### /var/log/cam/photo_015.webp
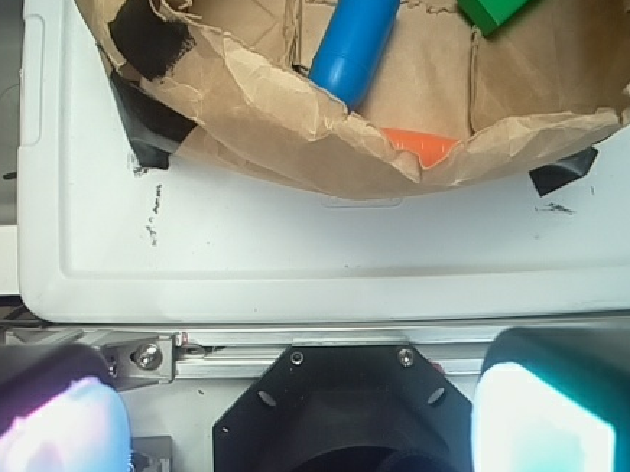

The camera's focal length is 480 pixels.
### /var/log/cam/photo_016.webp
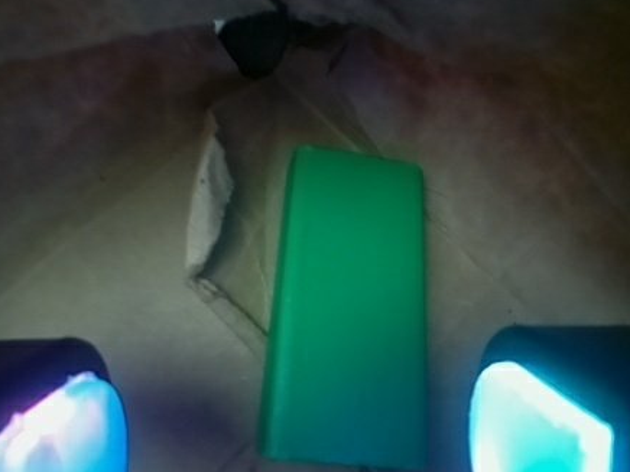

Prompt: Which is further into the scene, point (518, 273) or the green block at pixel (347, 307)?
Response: Point (518, 273)

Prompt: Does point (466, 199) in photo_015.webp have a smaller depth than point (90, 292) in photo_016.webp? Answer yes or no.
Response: No

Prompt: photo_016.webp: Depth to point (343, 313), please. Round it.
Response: 4 inches

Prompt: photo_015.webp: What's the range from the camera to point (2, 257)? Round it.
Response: 11 inches

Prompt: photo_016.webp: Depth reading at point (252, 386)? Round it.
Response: 4 inches

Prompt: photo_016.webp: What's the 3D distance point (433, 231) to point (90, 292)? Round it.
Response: 3 inches

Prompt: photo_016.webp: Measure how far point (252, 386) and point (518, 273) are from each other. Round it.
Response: 3 inches

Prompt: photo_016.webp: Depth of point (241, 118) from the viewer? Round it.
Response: 5 inches

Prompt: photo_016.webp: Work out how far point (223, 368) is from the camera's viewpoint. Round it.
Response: 4 inches

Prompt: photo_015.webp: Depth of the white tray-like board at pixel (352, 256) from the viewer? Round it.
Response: 11 inches

